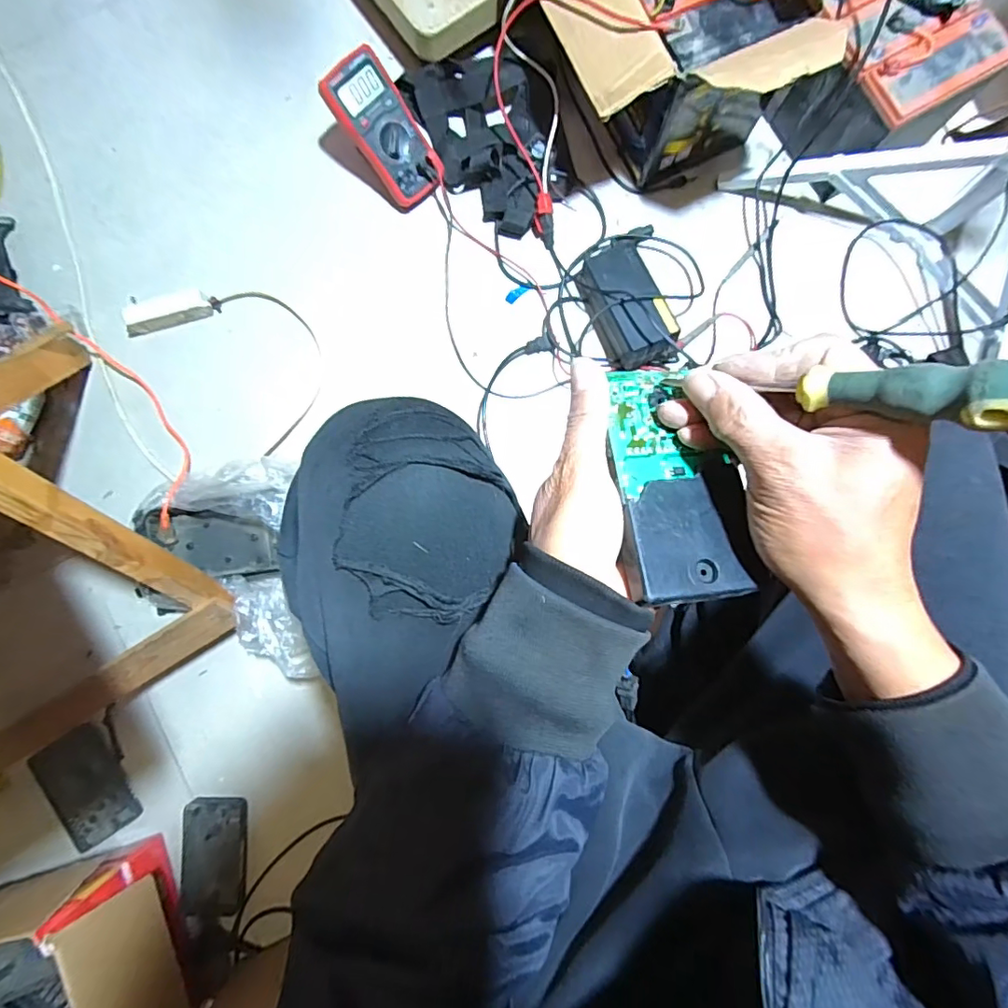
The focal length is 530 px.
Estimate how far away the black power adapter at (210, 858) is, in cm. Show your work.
Edge pixels: (216, 796), (212, 920)
Real size ≈ 17.7 cm
Size in pixels = sqrt((216 - 212)^2 + (920 - 796)^2) = 124 px
Depth = focal length * real size / size in pixels = 530 * 17.7 / 124 = 75.7 cm
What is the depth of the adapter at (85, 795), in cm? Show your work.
Edge pixels: (57, 740), (114, 835)
Real size ≈ 16.1 cm
Size in pixels = sqrt((114 - 57)^2 + (835 - 740)^2) = 111 px
Depth = focal length * real size / size in pixels = 530 * 16.1 / 111 = 76.9 cm
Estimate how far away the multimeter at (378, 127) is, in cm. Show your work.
Edge pixels: (339, 61), (427, 198)
Real size ≈ 23.9 cm
Size in pixels = sqrt((427 - 339)^2 + (198 - 61)^2) = 163 px
Depth = focal length * real size / size in pixels = 530 * 23.9 / 163 = 77.7 cm
